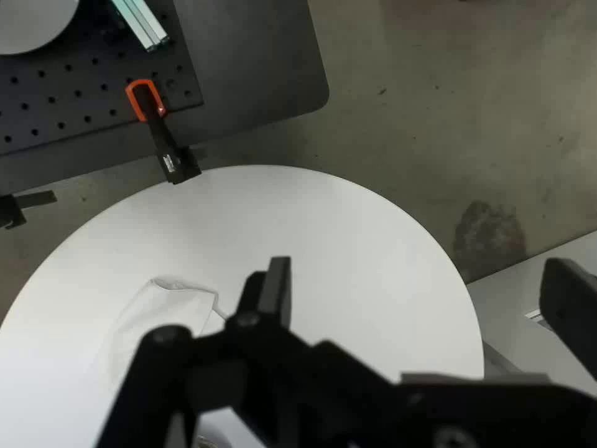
**Question:** Need depth of the surface at x=480, y=272 from the camera.
**Answer:** about 1.61 m

**Question:** Need depth of the surface at x=204, y=111 from the camera.
**Answer:** about 0.50 m

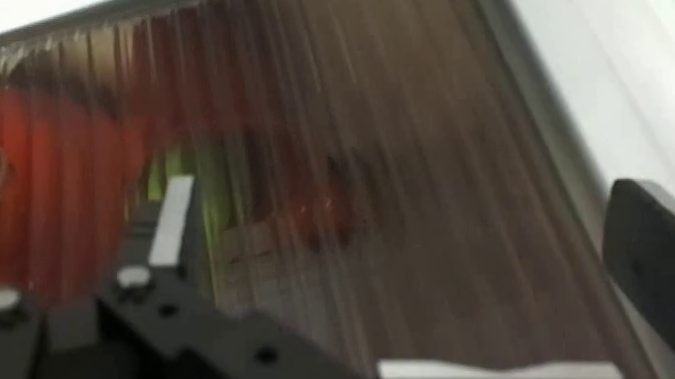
**Question:** Need depth of the surface at x=284, y=362 from the camera.
**Answer:** about 0.09 m

**Question:** Need depth of the surface at x=630, y=183 from the camera.
**Answer:** about 0.16 m

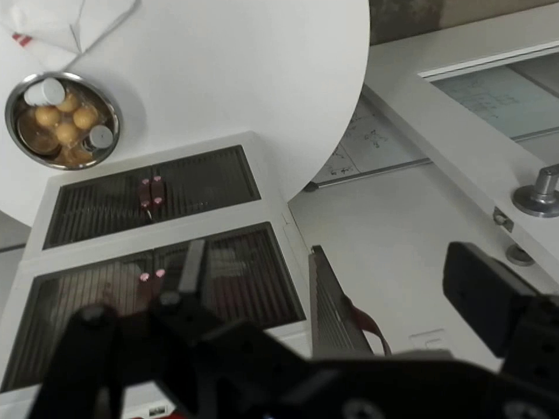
**Question:** Need depth of the surface at x=548, y=124 from the camera.
**Answer:** about 1.35 m

**Question:** Need depth of the surface at x=243, y=208 from the camera.
**Answer:** about 0.75 m

